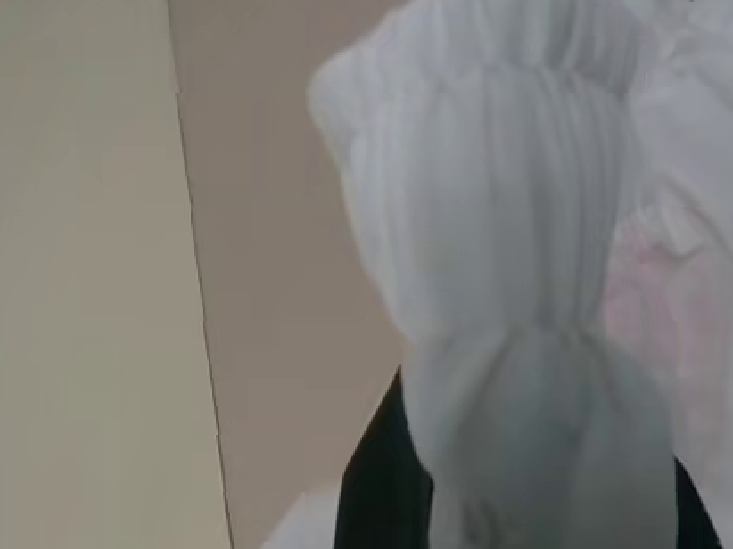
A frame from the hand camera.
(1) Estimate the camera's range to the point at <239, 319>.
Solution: 13.7 inches.
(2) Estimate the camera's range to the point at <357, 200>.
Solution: 2.9 inches.
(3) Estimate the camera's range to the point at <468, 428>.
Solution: 2.5 inches.
